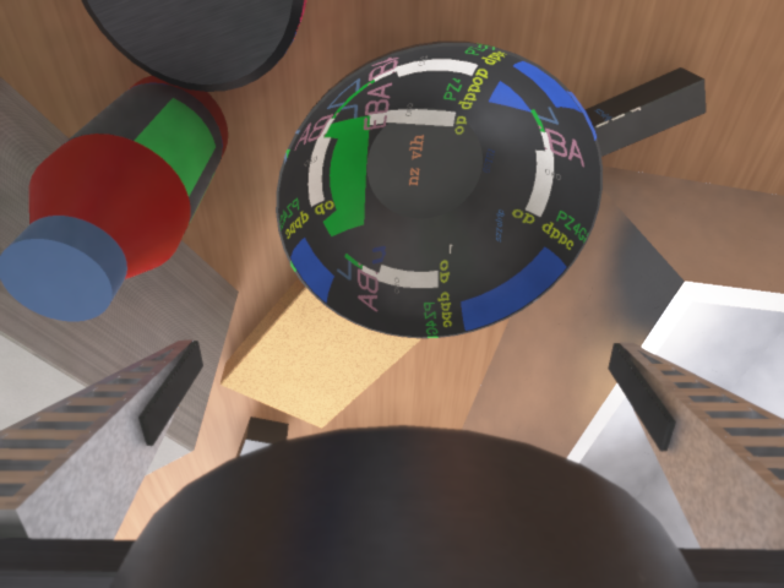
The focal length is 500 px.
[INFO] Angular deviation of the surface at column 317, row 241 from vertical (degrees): 32
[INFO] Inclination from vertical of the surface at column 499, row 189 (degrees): 50
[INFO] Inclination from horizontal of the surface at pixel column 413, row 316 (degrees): 71
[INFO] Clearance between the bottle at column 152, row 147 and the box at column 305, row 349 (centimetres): 7.4
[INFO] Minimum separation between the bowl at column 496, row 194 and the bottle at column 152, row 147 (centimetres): 3.0
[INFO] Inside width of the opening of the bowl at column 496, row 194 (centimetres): 14.2
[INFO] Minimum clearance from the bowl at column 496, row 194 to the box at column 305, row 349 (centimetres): 1.8
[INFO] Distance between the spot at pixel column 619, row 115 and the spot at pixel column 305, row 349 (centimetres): 21.8
